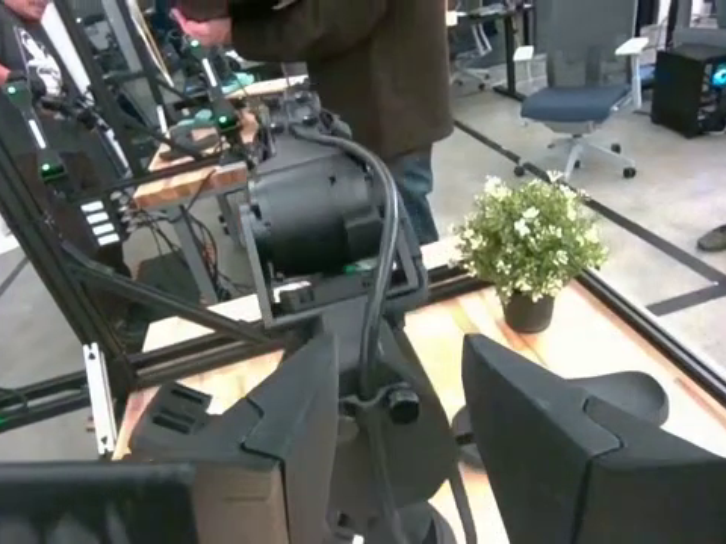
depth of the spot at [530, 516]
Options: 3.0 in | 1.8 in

3.0 in

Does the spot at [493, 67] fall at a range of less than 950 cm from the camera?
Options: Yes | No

Yes

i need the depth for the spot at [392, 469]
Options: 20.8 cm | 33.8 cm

20.8 cm

